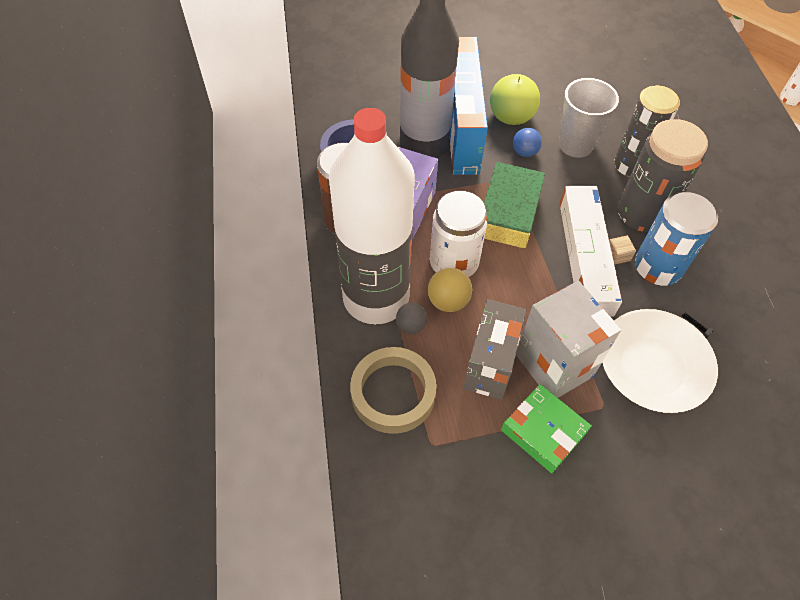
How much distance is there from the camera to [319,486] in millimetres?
1391

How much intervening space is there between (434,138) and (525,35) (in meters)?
0.34

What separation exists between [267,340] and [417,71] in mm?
847

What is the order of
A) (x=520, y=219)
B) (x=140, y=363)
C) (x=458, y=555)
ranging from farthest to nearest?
(x=140, y=363) > (x=520, y=219) > (x=458, y=555)

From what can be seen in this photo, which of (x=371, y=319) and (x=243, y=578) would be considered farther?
(x=243, y=578)

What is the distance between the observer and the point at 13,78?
2.234 feet

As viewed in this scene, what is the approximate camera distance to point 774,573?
725 millimetres

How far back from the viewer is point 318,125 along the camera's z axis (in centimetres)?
106.3

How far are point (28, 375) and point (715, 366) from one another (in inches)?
29.69

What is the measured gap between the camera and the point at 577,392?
2.720ft

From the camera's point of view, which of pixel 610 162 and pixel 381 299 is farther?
pixel 610 162

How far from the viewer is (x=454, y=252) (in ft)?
2.80

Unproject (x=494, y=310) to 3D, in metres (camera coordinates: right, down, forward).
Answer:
(0.111, 0.012, 0.799)

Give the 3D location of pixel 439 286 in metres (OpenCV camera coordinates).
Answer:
(0.049, -0.017, 0.847)

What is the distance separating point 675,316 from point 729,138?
374 mm

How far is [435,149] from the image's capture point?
1012 mm

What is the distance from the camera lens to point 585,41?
1.18 m
